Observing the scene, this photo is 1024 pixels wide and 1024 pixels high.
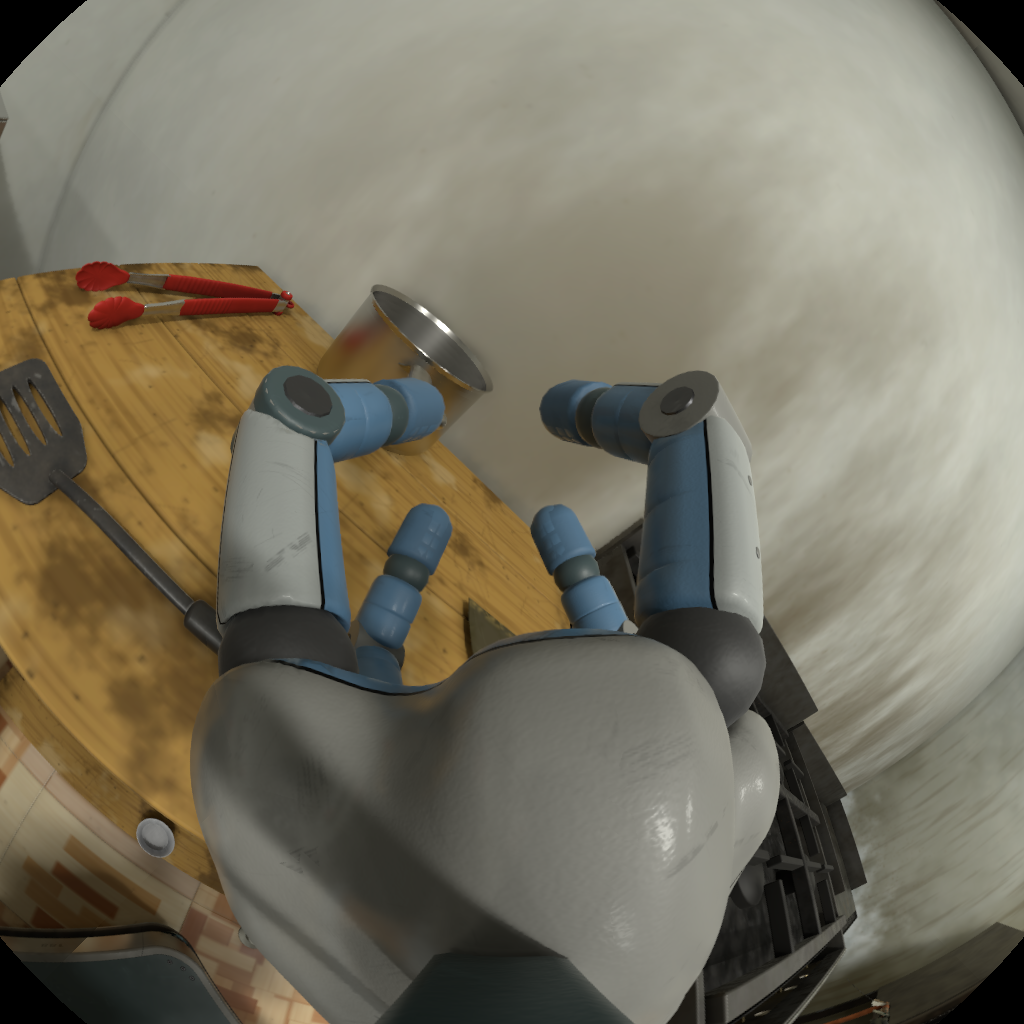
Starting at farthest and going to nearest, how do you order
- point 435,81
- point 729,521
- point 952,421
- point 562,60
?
point 952,421 → point 435,81 → point 562,60 → point 729,521

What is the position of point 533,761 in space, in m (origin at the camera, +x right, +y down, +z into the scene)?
(0.002, 0.019, 0.027)

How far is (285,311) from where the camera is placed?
41.1 centimetres

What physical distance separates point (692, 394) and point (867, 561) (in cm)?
84.7

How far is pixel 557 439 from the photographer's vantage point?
541 mm

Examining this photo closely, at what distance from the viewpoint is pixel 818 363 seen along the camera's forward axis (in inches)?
17.41

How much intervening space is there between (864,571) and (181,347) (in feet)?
3.57

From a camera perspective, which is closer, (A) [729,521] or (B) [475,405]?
(A) [729,521]

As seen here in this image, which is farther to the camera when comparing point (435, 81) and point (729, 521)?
point (435, 81)

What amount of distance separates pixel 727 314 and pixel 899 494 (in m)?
0.51

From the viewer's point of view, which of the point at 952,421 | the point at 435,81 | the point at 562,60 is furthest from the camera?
the point at 952,421

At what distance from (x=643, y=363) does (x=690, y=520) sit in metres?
0.49

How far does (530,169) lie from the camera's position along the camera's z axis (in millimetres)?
378

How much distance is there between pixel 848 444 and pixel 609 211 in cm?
51.2

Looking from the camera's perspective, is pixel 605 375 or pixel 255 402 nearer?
pixel 255 402

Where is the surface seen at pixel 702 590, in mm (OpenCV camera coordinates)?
(27, 11, 53)

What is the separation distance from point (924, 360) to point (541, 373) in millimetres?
692

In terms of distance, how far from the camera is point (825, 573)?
23.49 inches

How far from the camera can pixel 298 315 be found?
16.97 inches

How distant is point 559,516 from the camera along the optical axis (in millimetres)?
162

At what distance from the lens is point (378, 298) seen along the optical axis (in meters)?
0.40

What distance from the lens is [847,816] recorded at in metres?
1.04

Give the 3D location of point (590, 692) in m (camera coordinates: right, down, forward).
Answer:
(0.007, 0.015, 0.031)
